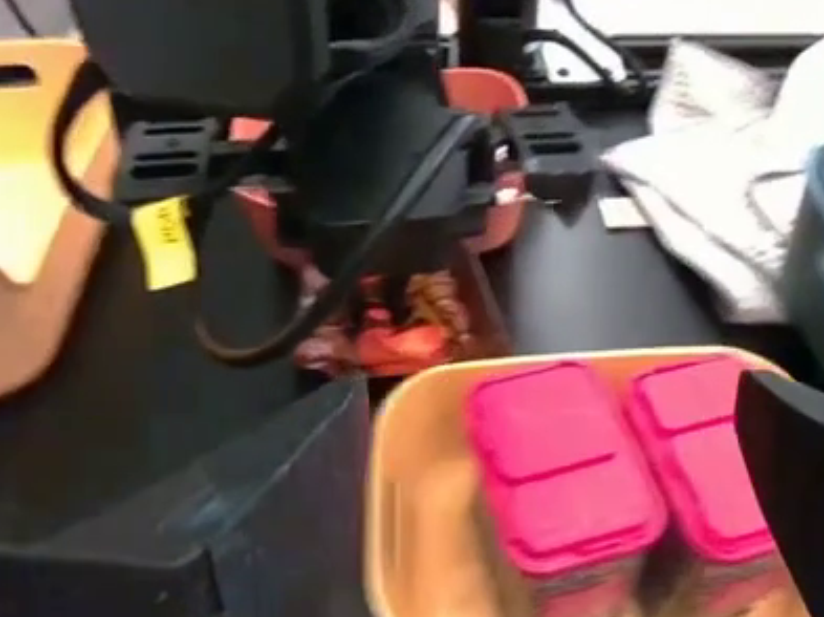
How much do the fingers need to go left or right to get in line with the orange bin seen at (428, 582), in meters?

0.033m left

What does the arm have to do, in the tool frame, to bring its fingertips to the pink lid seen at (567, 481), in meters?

0.013m right / 0.069m down / 0.074m forward

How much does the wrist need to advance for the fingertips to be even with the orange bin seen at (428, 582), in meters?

0.109m

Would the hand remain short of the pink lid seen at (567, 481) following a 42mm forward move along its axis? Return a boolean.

True

